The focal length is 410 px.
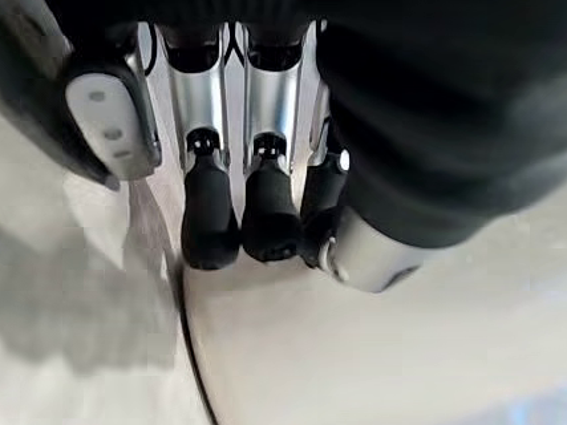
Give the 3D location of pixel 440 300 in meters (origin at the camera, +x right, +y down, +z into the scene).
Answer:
(0.057, 0.032, 0.161)

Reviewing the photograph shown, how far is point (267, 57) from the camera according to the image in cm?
11.9

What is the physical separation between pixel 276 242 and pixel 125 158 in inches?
1.98

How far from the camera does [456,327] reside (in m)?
0.159

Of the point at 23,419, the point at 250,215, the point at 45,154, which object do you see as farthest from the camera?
the point at 250,215

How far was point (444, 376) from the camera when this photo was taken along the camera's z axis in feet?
0.520

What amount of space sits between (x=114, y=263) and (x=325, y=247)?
61 millimetres

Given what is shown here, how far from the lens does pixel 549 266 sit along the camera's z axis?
0.166 m

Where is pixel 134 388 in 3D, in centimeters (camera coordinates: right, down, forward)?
(-3.8, 4.6, 10.5)

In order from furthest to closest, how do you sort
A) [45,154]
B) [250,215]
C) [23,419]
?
[250,215], [45,154], [23,419]

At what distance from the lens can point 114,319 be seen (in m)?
0.105

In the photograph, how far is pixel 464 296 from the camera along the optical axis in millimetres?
162

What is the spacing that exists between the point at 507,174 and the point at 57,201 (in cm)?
9.0

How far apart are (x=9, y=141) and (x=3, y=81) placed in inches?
0.58

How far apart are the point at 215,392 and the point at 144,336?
4.7 centimetres

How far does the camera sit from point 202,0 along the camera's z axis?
0.071 m

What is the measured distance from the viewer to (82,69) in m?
0.084

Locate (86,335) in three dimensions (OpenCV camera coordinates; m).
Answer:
(-0.044, 0.027, 0.090)

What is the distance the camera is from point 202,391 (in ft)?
0.529

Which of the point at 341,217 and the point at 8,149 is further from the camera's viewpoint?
the point at 341,217

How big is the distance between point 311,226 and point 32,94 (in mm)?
84

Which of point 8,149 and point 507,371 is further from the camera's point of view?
point 507,371

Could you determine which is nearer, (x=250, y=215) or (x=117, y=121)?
(x=117, y=121)
